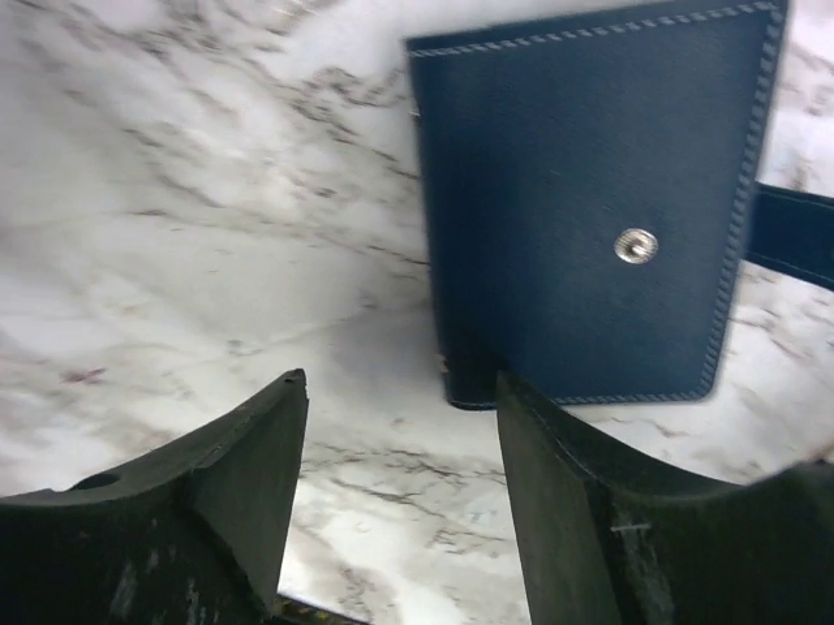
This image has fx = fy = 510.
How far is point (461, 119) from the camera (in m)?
0.114
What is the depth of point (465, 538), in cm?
21.1
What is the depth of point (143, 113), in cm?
13.4
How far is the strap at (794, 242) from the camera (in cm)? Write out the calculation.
Actual span: about 1.9 cm
Opposite edges: (788, 273), (804, 193)
Apparent span = sqrt((804 - 788)^2 + (273 - 193)^2) = 82 px
Depth = focal length * actual span / apparent span = 510 * 1.9 / 82 = 11.8 cm
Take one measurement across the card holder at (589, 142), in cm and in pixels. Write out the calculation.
Actual span: about 8.7 cm
Opposite edges: (426, 227), (776, 191)
Apparent span = sqrt((776 - 426)^2 + (227 - 191)^2) = 352 px
